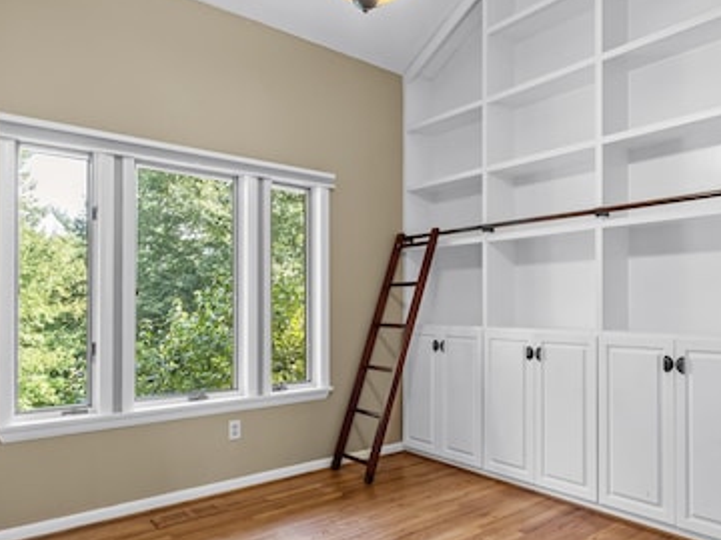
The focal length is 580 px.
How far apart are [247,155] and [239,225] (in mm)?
424

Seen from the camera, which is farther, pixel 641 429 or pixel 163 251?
pixel 163 251

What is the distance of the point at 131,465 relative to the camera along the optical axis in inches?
124

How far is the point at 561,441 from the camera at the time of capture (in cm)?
309

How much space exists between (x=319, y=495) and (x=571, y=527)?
1.43 m

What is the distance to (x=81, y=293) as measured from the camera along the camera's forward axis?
10.3ft

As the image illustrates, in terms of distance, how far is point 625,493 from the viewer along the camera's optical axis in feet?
9.03

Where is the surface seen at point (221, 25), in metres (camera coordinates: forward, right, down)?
(3.63, -0.78, -1.41)

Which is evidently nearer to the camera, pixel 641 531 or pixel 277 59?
pixel 641 531

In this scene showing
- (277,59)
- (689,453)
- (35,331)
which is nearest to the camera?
(689,453)

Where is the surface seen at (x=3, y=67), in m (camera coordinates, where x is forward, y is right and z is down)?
(2.95, -1.61, -0.91)

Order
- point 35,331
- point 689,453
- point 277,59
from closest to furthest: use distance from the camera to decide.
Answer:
point 689,453 → point 35,331 → point 277,59

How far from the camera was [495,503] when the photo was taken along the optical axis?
308cm

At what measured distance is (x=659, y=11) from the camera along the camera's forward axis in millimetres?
3176

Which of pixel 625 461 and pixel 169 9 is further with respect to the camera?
pixel 169 9

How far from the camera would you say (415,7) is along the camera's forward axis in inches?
155

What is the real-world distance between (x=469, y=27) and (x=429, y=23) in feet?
0.97

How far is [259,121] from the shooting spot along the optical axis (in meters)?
3.75

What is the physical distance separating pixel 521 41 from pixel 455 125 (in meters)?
0.71

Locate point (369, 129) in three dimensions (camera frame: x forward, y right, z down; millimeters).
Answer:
(4263, 88, -991)

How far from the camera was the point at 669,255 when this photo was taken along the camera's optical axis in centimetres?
304

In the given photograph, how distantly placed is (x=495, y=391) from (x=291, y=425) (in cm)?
133

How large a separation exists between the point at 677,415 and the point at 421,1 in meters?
2.97
